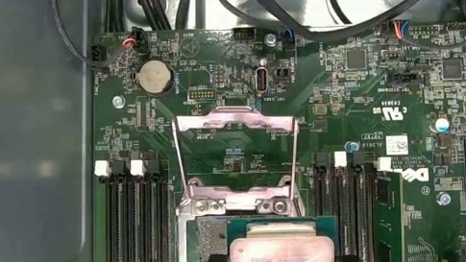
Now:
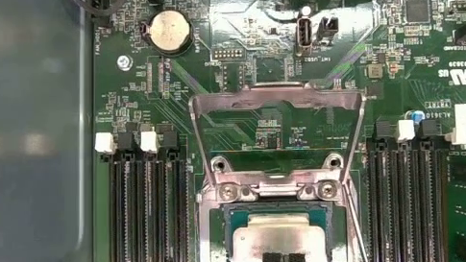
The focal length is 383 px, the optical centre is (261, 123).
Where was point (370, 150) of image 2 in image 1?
[315, 173]
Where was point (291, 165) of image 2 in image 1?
[252, 185]
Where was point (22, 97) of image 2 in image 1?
[39, 138]
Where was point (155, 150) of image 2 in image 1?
[142, 174]
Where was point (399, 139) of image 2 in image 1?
[335, 166]
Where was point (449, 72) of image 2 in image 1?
[381, 109]
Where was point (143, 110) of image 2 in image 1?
[133, 141]
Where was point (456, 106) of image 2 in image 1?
[387, 137]
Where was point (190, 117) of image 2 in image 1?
[171, 144]
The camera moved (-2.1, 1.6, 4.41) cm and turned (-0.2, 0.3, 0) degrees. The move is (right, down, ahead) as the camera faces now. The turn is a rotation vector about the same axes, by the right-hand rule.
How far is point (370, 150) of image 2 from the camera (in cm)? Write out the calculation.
Same point in image 1: (315, 173)
Lens distortion: small
Without the rotation = (315, 173) rotated by (0.2, -0.3, 0) degrees = (313, 172)
Disparity in x = 313 - 370 = -57 px
Pixels from centre = 313 - 261 = 52 px
Depth = (focal length × move right - pixels from centre × move ahead) / disparity = (383 × (-2.1) - 52 × 4.41) / (-57) = (-804.3 - 229.32) / (-57) = -1033.62 / (-57) = 18.1 cm
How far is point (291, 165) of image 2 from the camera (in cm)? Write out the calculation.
Same point in image 1: (252, 185)
Lens distortion: small
Without the rotation = (252, 185) rotated by (0.2, -0.3, 0) degrees = (250, 184)
Disparity in x = 250 - 291 = -41 px
Pixels from centre = 250 - 261 = -11 px
Depth = (focal length × move right - pixels from centre × move ahead) / disparity = (383 × (-2.1) - (-11) × 4.41) / (-41) = (-804.3 - (-48.51)) / (-41) = -755.79 / (-41) = 18.4 cm
